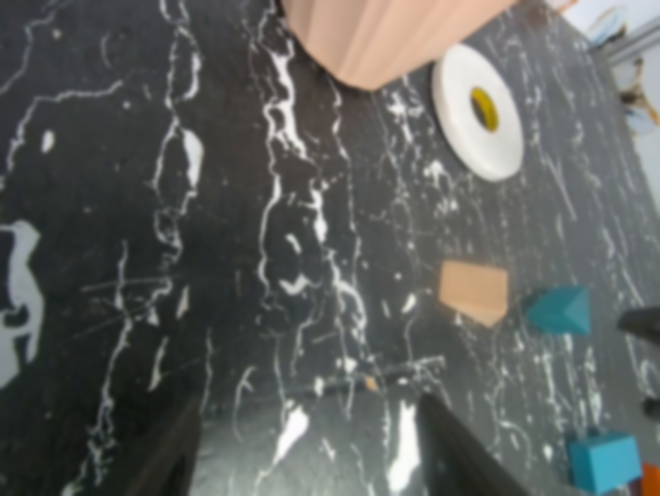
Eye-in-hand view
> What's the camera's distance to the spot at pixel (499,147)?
28.7 cm.
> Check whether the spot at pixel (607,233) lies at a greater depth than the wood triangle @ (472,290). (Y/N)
Y.
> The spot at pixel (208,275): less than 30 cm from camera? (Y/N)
Y.
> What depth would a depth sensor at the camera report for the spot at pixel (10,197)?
10.4 cm.
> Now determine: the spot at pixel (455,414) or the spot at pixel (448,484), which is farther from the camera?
The spot at pixel (455,414).
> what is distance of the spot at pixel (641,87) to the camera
60.9 cm.
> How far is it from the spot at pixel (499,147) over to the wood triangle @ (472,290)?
14.2 cm.
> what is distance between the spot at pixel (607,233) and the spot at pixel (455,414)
36.0 cm.
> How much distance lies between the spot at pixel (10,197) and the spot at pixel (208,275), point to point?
7.4 cm.
